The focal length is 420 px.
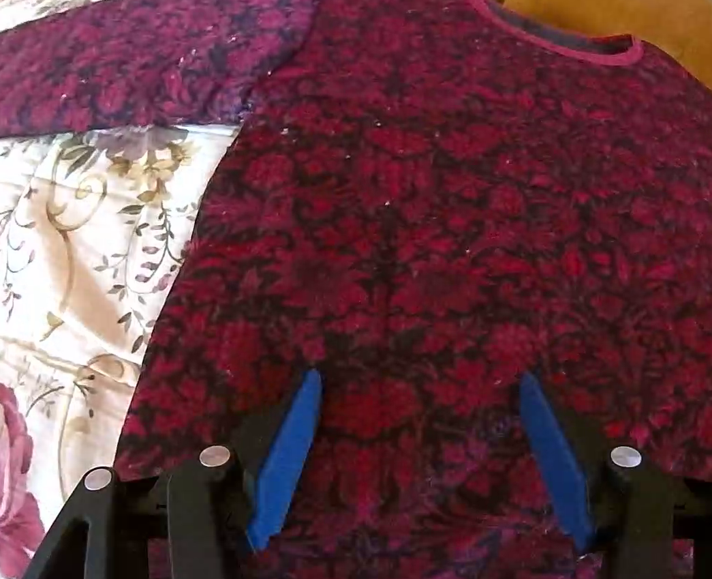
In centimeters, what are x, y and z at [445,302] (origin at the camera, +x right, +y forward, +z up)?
(2.9, 13.8, -0.4)

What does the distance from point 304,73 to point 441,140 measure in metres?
0.079

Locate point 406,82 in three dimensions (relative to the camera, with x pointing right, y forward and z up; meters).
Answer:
(0.024, 0.202, 0.107)

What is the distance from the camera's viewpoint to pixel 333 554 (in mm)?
95

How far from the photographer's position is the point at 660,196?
18.2 centimetres

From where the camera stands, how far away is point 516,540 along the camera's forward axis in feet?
0.318

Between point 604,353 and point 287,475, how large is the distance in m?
0.112

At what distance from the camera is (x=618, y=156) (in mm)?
193

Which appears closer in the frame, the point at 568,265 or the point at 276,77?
the point at 568,265

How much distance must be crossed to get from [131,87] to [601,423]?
0.248m

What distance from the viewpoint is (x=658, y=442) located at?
10.9 cm

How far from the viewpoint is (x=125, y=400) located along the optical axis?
0.122 metres

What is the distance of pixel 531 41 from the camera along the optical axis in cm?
24.2

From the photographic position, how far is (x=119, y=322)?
5.34 inches

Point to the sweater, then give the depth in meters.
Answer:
(490,239), 0.154 meters

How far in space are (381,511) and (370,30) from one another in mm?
242

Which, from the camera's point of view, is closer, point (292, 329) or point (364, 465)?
point (364, 465)
